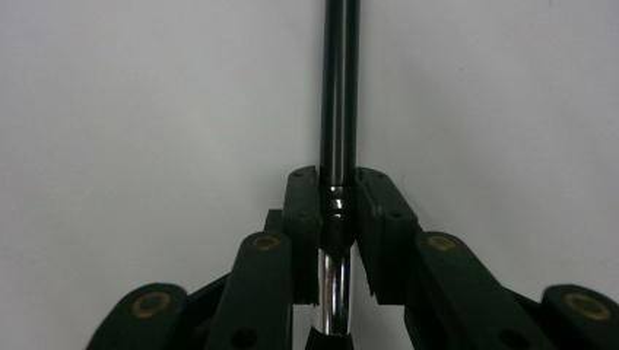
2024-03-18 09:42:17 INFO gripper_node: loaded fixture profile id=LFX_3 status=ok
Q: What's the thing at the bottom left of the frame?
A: Part of the gripper's left finger linkage
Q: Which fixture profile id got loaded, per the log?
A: The loaded fixture profile id is LFX_3.
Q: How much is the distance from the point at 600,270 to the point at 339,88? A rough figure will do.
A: around 11 cm
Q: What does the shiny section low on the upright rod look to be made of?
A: Polished metal, probably chromed
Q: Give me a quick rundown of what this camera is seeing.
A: A dark two-fingered gripper reaches in from the bottom, with its jaws closed around a slim upright object. The object has a glossy black shaft with a shiny silver section lower down. The background is a plain pale grey surface.
